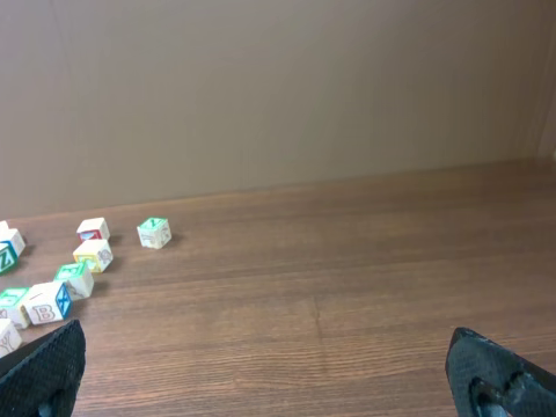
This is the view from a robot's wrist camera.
The spot at x=185, y=241 to the spot at x=130, y=188, how far (centimeters)?
=> 18.3
Tell me the distance from the viewpoint to the spot at x=239, y=132. I need it in centimeters.
=> 59.1
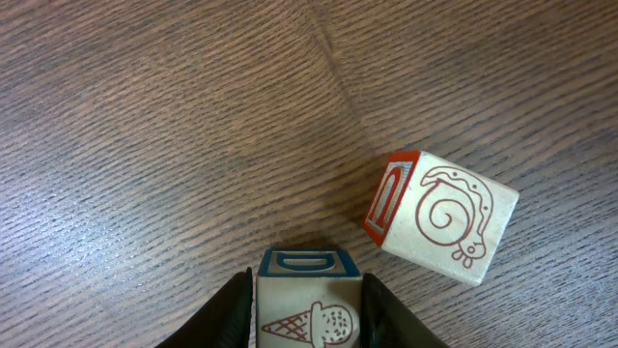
The spot at x=503, y=260 to the spot at x=401, y=14, how far (centimeters)?
=> 9.9
Tell me the distance from the viewpoint to the spot at x=90, y=43. I need it in centimeters.
=> 11.2
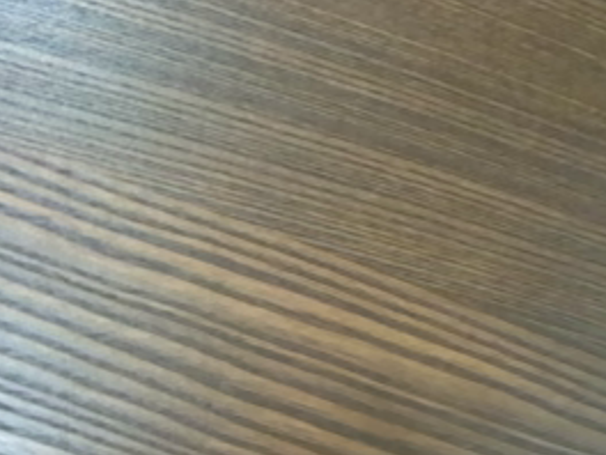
The spot at x=125, y=171 to the spot at x=492, y=129, how far (centimeters)?
=> 11.3
Tell me the distance from the viewpoint to the spot at x=315, y=26. I need it in centimeters.
=> 23.0
